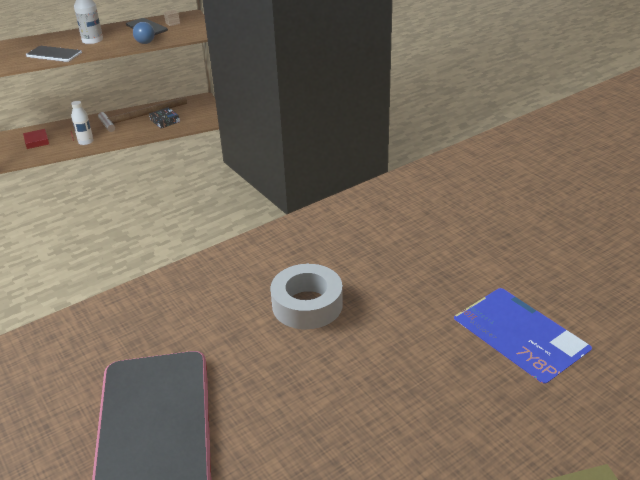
How far back from the lens is the card at column 523, row 335 (millimetres)? A rough figure will do. Leave out the unit.
533
Nearer to camera: point column 373, row 346, or point column 211, row 113?
point column 373, row 346
Tell me how far into the scene point column 141, row 477 sits, measured from the camera. (Unit: millimetres) A rough figure will do. Leave out the unit.
438
Is point column 463, row 310 or point column 311, row 63 the nearer one?
point column 463, row 310
From the camera, how far is point column 522, row 68 (millimetres)? A rough figure will do. Leave out the unit.
2807
What's the camera depth reading for point column 275, row 451 (millimetres)? A rough figure will do. Leave out the unit.
460
